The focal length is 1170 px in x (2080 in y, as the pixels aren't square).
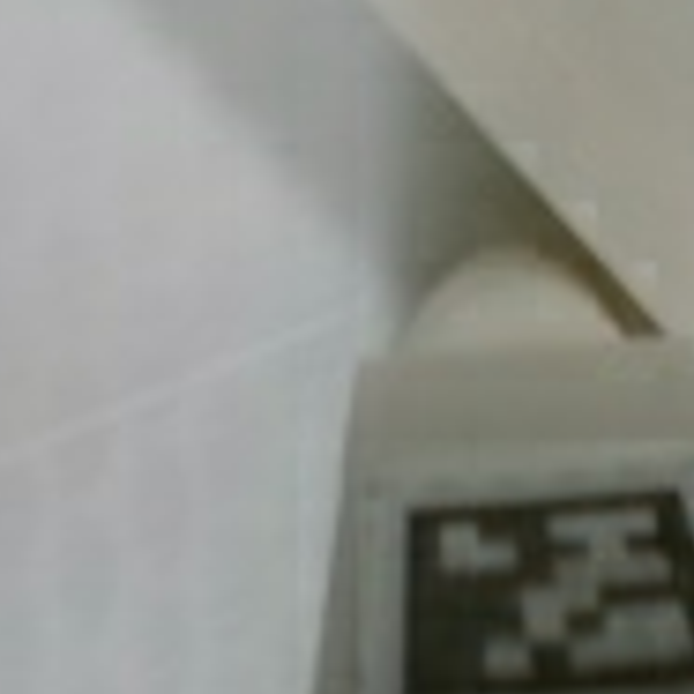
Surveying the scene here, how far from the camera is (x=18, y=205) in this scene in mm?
141

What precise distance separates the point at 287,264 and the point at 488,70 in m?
0.037

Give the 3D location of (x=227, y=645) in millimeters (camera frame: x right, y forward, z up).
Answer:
(-14, 143, -20)

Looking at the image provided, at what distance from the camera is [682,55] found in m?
0.106

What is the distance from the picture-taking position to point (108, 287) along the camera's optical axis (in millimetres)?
141

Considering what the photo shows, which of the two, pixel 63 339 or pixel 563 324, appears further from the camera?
pixel 63 339

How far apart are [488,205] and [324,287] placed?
0.78 inches

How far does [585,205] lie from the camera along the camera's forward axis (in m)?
0.108

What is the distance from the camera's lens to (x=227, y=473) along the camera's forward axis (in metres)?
0.141

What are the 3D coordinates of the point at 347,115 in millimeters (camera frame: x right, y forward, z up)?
(0, 136, 15)

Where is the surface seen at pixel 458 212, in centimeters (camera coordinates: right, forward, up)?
(1.3, 13.5, 0.9)

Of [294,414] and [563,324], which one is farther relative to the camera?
[294,414]

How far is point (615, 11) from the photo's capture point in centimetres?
10.6

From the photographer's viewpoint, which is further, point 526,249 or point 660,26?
point 526,249

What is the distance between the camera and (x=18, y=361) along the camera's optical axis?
142mm

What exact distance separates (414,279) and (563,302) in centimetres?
2.2

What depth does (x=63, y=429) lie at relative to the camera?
14.3 cm

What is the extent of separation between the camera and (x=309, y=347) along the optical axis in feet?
0.456

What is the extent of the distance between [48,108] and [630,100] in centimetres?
6.8

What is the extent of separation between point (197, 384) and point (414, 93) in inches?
1.25
